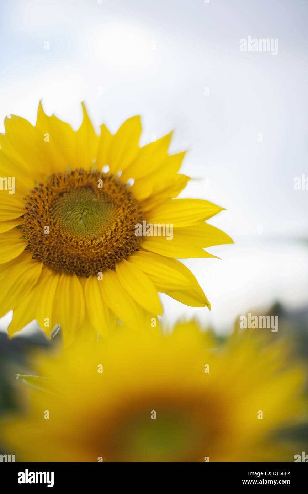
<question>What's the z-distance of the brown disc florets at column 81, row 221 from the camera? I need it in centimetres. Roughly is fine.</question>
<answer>70</answer>
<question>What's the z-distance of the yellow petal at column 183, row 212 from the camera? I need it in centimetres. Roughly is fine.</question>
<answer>68</answer>
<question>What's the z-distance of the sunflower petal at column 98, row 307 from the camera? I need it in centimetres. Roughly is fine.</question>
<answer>64</answer>
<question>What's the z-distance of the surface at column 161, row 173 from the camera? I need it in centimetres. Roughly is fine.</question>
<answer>70</answer>
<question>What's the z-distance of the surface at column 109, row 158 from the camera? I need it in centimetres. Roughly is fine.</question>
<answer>73</answer>
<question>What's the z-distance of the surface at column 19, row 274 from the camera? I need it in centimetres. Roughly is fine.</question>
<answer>66</answer>
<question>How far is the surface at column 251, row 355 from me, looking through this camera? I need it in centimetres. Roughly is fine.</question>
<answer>45</answer>
